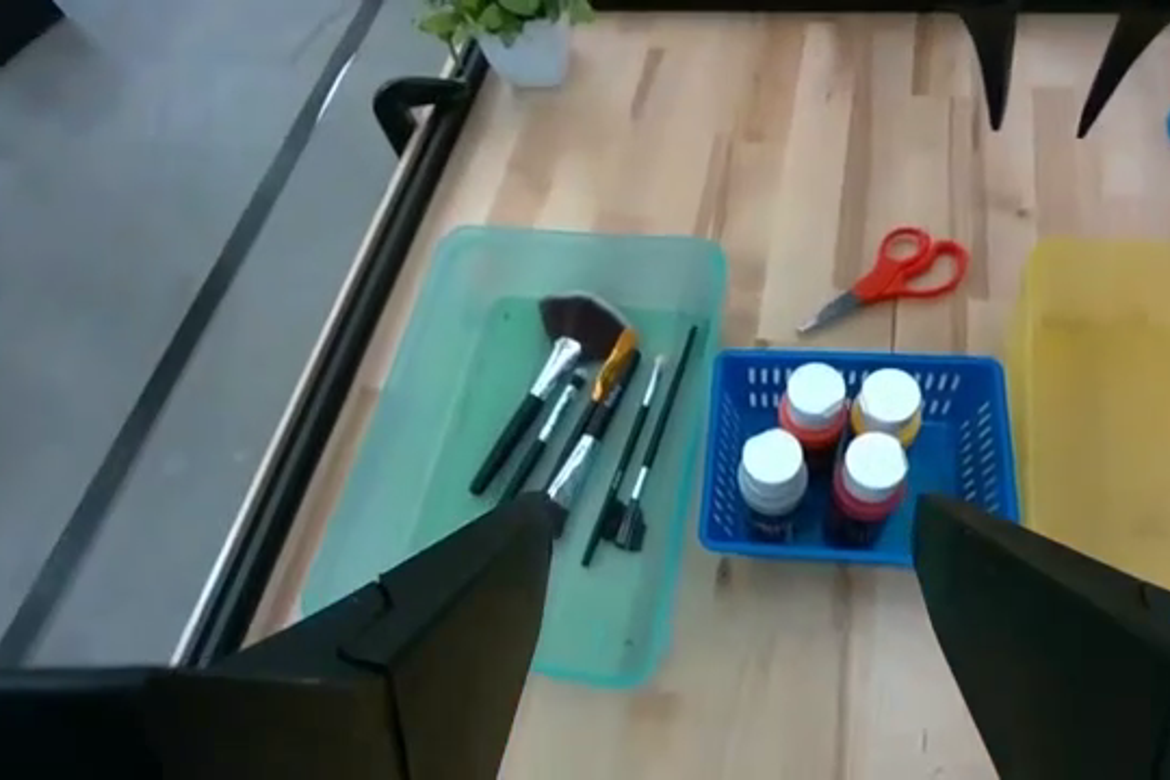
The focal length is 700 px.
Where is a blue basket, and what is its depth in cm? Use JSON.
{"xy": [960, 453], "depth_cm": 40.1}
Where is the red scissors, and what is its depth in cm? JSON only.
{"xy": [885, 284], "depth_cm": 46.0}
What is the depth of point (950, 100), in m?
0.534
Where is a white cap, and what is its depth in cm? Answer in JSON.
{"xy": [874, 456], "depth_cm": 31.1}
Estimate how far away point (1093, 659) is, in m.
0.068
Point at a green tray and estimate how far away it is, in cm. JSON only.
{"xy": [475, 345], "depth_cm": 48.8}
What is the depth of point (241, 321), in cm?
167.9
